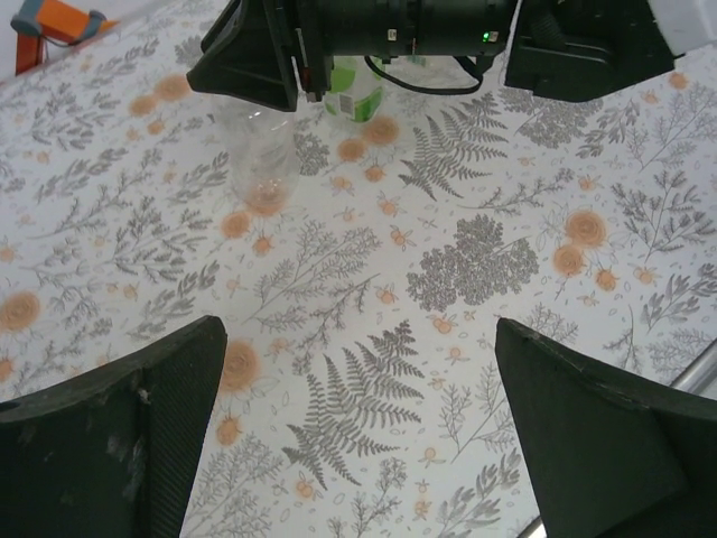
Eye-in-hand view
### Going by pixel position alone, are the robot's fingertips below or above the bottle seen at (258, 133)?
below

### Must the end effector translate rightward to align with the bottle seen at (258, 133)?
no

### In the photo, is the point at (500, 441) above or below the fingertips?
below

